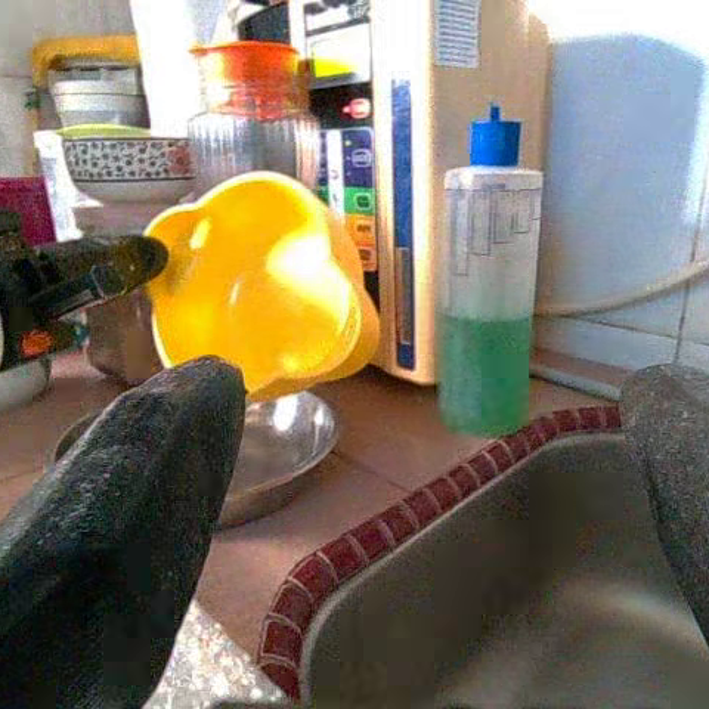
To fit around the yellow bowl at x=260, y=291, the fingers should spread 114 millimetres.
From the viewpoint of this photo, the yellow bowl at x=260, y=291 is 327 millimetres away.
